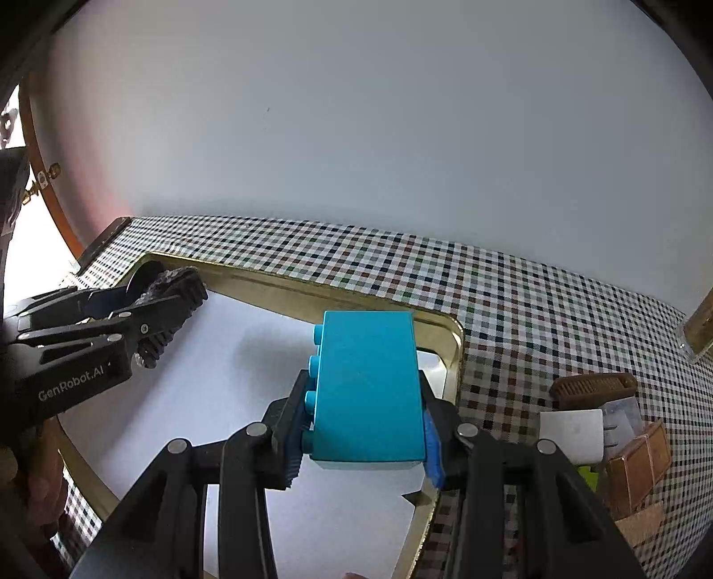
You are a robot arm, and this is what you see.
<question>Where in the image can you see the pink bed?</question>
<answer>No pink bed in this image</answer>
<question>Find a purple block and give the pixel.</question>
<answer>No purple block in this image</answer>
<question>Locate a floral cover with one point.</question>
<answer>No floral cover in this image</answer>
<question>camera to the turquoise studded building block distance pls</question>
<answer>~97 millimeters</answer>
<question>Is distance camera to the surface at (542, 230) smaller than 520 millimeters? Yes or no?</question>
<answer>Yes</answer>
<question>What's the depth to the white cube?</question>
<answer>~143 millimeters</answer>
